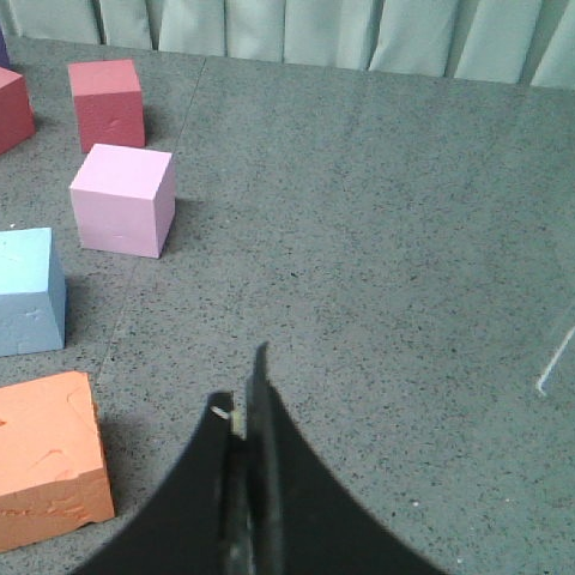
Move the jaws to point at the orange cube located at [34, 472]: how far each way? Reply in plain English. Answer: Correction is 97 mm to the left and 113 mm down.
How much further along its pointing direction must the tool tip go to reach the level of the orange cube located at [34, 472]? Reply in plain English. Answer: That'd be 128 mm.
